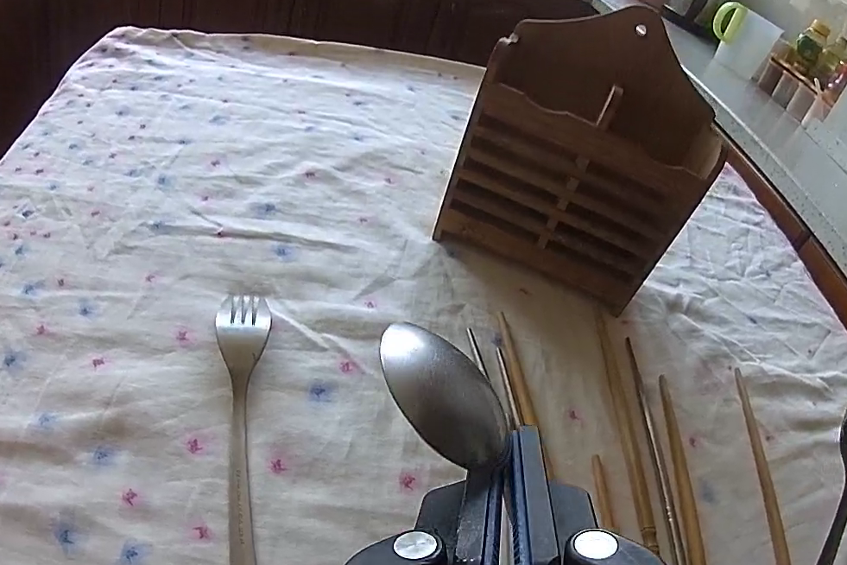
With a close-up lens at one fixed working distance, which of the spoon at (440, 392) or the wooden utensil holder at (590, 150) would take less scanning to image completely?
The spoon
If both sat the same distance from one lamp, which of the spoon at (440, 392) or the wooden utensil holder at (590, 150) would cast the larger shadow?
The wooden utensil holder
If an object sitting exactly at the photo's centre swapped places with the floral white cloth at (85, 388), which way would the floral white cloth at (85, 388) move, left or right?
Right
